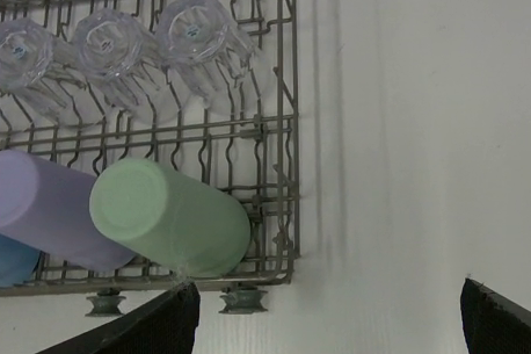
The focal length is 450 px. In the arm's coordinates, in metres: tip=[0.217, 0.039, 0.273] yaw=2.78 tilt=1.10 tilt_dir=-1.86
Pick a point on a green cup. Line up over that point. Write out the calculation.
Green cup: pixel (167, 216)
Where the gripper would land: (375, 316)
Error right in the picture: about -0.128 m
Error up in the picture: about 0.063 m
Picture right, in the arm's axes = (cos(yaw), sin(yaw)) = (cos(2.78), sin(2.78)) = (-0.935, 0.354)
Picture up, in the arm's axes = (-sin(yaw), cos(yaw)) = (-0.354, -0.935)
Move = error right * picture right + error up * picture up = -0.128 * (-0.935, 0.354) + 0.063 * (-0.354, -0.935) = (0.097, -0.104) m
New position = tip + move = (0.217, 0.039) + (0.097, -0.104) = (0.314, -0.065) m
Length of the move = sqrt(0.097^2 + (-0.104)^2) = 0.142 m
Lined up before the move (within 0.02 m)? 0.142 >= 0.02, so no
